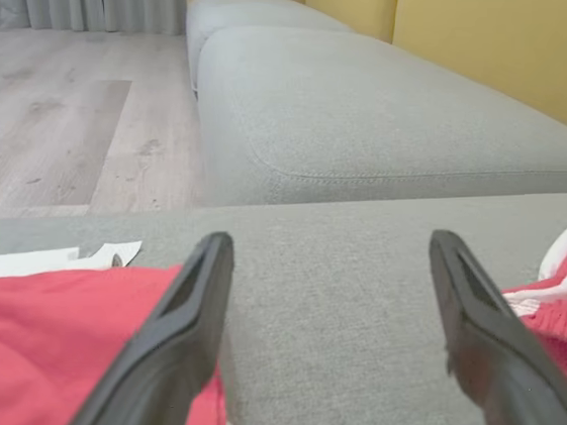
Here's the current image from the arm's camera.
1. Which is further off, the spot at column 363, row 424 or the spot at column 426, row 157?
spot at column 426, row 157
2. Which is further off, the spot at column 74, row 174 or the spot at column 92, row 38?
spot at column 92, row 38
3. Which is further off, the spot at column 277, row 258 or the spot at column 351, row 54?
spot at column 351, row 54
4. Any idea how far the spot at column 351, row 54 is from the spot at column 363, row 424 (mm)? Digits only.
992
